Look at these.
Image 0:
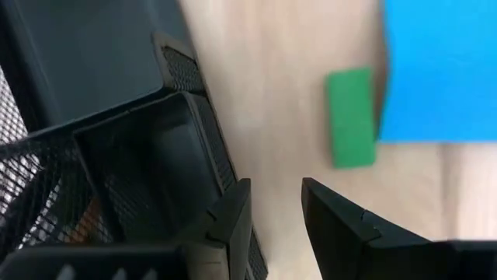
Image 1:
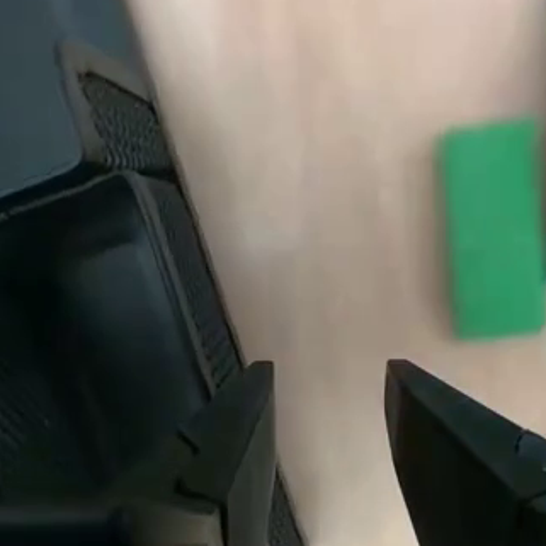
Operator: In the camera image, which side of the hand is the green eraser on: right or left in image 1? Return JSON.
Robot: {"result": "right"}
